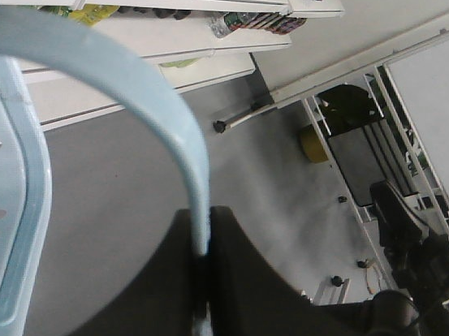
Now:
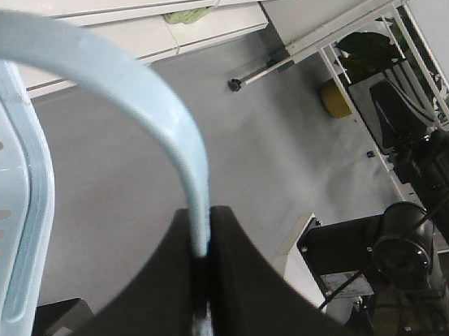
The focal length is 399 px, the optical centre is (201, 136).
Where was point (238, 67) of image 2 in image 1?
[224, 109]
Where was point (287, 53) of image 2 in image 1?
[271, 98]
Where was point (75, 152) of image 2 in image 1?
[59, 191]
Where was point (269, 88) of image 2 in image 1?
[252, 131]
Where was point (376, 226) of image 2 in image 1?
[367, 312]
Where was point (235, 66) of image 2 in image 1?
[221, 107]
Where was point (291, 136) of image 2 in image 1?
[270, 180]
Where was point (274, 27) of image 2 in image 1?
[260, 73]
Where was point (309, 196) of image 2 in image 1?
[284, 241]
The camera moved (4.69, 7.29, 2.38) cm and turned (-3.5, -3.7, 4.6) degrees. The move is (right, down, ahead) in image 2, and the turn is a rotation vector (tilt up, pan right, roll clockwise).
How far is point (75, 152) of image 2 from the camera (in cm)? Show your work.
In image 1: (59, 191)
Lens distortion: small
Corrected for the turn = (59, 191) rotated by (3.5, 3.7, -4.6) degrees = (92, 175)
Parallax in y = 175 - 152 = 23 px
Pixels from centre = 175 - 136 = 39 px
Depth = (focal length * move down - pixels from centre * move ahead) / parallax = (399 * 7.29 - 39 * 2.38) / 23 = (2908.71 - 92.82) / 23 = 2815.89 / 23 = 122.4 cm
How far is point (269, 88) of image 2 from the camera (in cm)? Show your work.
In image 1: (252, 131)
Lens distortion: small
Corrected for the turn = (252, 131) rotated by (3.5, 3.7, -4.6) degrees = (277, 101)
Parallax in y = 101 - 88 = 13 px
Pixels from centre = 101 - 136 = -35 px
Depth = (focal length * move down - pixels from centre * move ahead) / parallax = (399 * 7.29 - (-35) * 2.38) / 13 = (2908.71 - (-83.3)) / 13 = 2992.01 / 13 = 230.2 cm
